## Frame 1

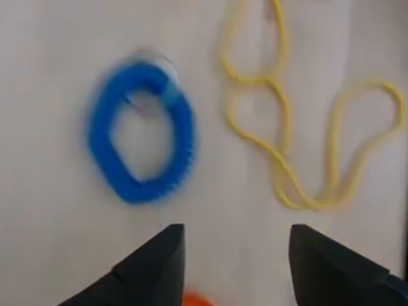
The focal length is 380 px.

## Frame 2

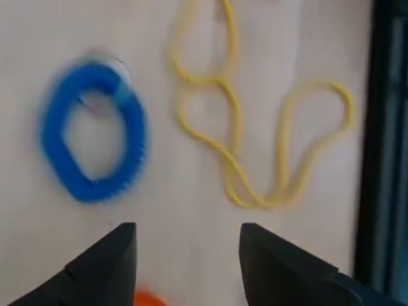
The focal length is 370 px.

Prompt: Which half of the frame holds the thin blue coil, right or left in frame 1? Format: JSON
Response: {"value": "left"}

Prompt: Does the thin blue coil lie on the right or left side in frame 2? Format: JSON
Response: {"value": "left"}

